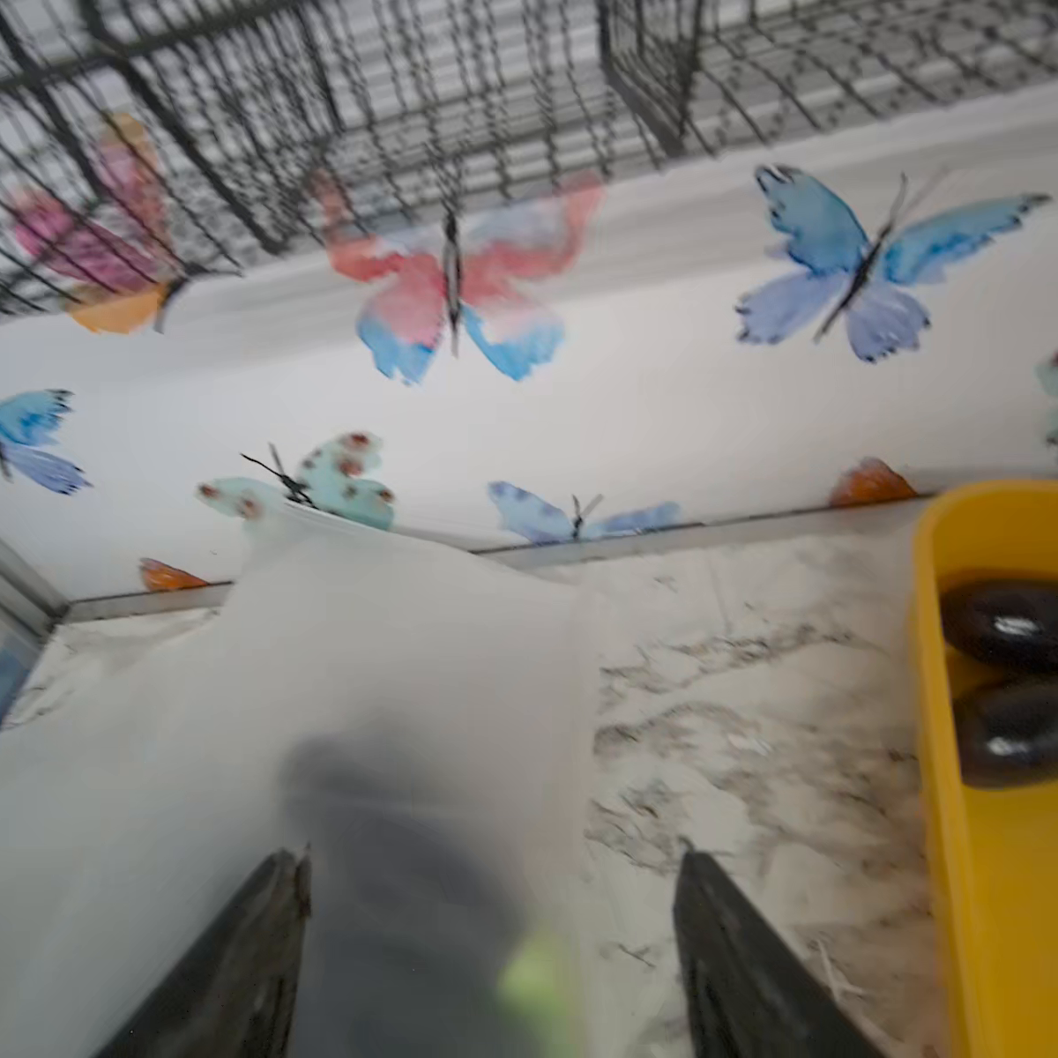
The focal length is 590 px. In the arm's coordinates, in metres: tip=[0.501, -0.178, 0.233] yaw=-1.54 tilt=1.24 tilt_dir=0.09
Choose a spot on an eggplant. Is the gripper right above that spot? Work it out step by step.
Eggplant: at (1034, 626)
Where the gripper would land: (558, 1044)
Error right in the image ≈ 0.243 m
Error up in the image ≈ 0.138 m
Image right, in the arm's axes = (cos(yaw), sin(yaw)) = (cos(-1.54), sin(-1.54)) = (0.031, -1.000)
Image up, in the arm's axes = (-sin(yaw), cos(yaw)) = (1.000, 0.031)
Move = error right * image right + error up * image up = 0.243 * (0.031, -1.000) + 0.138 * (1.000, 0.031) = (0.146, -0.239) m
Goal = tip + move = (0.501, -0.178) + (0.146, -0.239) = (0.647, -0.417) m
Distance to move = sqrt(0.146^2 + (-0.239)^2) = 0.280 m
Lined up (within 0.02 m)? 0.280 >= 0.02, so no
